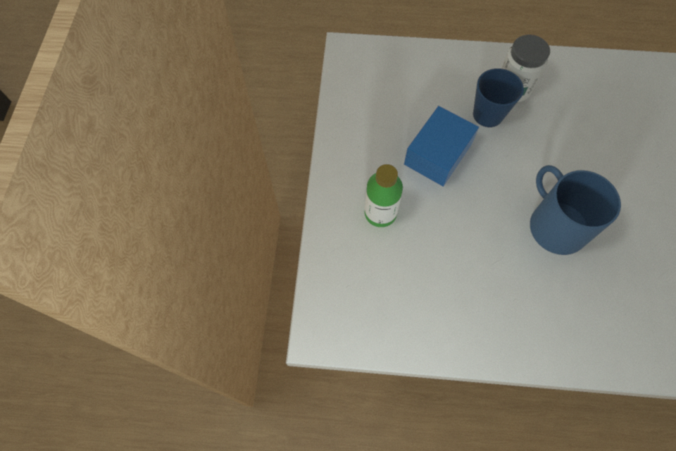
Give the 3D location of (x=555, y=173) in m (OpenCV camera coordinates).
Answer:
(0.316, -0.076, 0.743)

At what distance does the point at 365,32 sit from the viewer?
2139 mm

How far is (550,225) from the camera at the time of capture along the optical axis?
0.74 meters

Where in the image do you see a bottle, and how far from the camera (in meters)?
[383,196], 0.719 meters

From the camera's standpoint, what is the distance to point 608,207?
0.74m

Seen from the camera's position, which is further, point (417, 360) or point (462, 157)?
point (462, 157)

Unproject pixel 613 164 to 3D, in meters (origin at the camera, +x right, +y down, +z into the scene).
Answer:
(0.458, -0.101, 0.848)

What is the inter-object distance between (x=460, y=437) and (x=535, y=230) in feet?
3.13

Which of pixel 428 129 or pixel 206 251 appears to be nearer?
pixel 428 129

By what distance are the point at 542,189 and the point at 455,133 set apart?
0.527 ft

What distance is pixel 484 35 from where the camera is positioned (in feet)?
6.98

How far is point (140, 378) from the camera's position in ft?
5.19

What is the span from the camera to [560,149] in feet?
2.82

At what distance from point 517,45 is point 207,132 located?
53.9 cm

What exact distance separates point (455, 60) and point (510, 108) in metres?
0.18

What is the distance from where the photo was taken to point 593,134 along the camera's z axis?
0.87 metres

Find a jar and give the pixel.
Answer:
(527, 60)

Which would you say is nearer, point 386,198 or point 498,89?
point 386,198

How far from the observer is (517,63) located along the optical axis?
2.689ft
